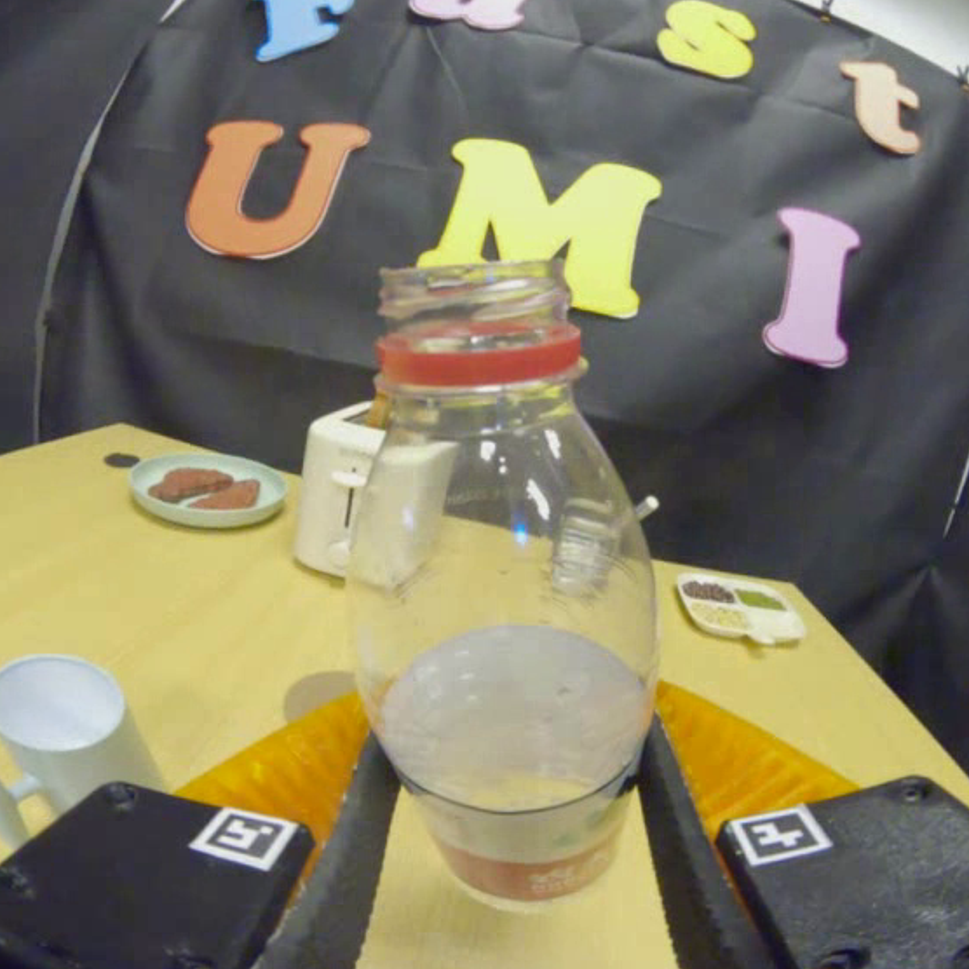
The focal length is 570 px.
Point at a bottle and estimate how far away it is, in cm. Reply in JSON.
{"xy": [501, 560], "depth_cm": 8.7}
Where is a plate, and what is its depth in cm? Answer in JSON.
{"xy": [175, 511], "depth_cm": 55.5}
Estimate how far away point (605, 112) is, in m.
0.79
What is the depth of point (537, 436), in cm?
8.9
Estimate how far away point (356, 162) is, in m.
0.82
